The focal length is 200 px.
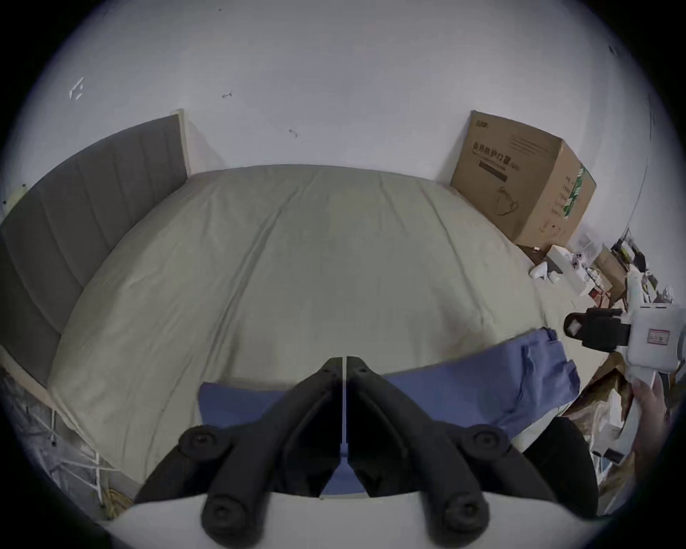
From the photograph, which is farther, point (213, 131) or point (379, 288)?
point (213, 131)

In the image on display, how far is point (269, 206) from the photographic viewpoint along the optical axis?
55.2 cm

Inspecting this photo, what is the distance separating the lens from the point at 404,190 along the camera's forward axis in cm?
78.6

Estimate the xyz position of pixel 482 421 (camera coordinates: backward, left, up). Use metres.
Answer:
(-0.193, -0.196, -0.206)

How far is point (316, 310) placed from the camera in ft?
1.037

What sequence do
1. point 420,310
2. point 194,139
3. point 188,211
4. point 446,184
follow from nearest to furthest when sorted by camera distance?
point 420,310
point 188,211
point 194,139
point 446,184

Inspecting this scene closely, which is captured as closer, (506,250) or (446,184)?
(506,250)

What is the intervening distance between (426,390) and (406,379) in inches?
1.24

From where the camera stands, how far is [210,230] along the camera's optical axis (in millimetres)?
442

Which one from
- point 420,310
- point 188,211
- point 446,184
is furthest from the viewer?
point 446,184

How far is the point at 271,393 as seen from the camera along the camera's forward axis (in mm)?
214

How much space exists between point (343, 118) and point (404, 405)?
3.513 ft

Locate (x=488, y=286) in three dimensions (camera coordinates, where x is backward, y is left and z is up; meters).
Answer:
(-0.410, -0.350, -0.027)

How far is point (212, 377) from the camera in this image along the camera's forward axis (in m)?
0.213

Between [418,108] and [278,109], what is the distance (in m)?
0.683

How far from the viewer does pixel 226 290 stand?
0.320 m

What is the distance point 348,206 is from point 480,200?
726 millimetres

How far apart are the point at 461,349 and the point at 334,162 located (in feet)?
3.250

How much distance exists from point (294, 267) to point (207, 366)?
23.1 centimetres

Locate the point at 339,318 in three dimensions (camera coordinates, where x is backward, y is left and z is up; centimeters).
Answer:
(-31.0, 0.6, -6.7)

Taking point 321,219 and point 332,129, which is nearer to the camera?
point 321,219

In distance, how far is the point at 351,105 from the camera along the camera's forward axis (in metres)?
0.735

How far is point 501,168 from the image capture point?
65.5 cm
